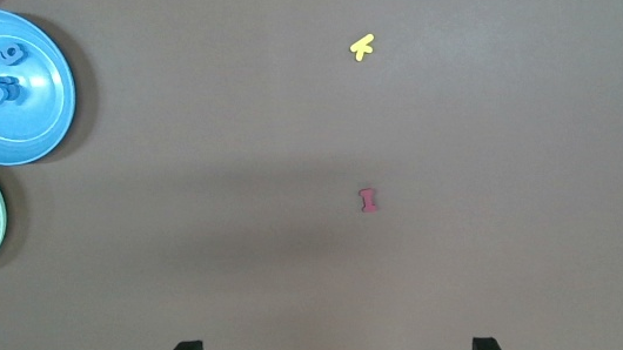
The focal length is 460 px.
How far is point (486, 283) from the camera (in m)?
0.653
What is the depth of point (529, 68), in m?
0.594
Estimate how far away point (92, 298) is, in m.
0.665
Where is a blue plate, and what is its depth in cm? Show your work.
Pixel: (32, 91)
Edges: (32, 24), (32, 160)
Span in the image = 160 − 24 = 136 px
Real span ≈ 17.5 cm
Distance from the camera = focal length × real span ÷ span in the image = 460 × 17.5 ÷ 136 = 59.2 cm
